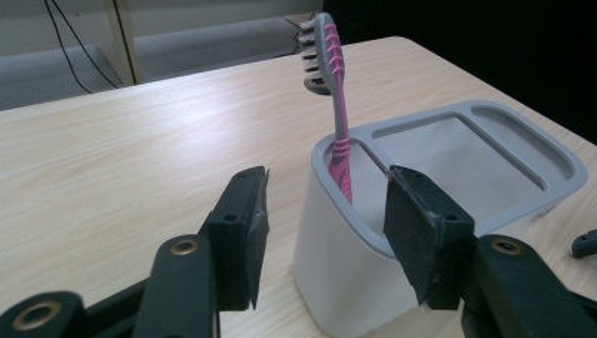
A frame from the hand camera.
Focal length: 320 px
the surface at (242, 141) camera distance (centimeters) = 32
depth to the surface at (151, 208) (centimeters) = 25
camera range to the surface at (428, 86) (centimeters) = 46
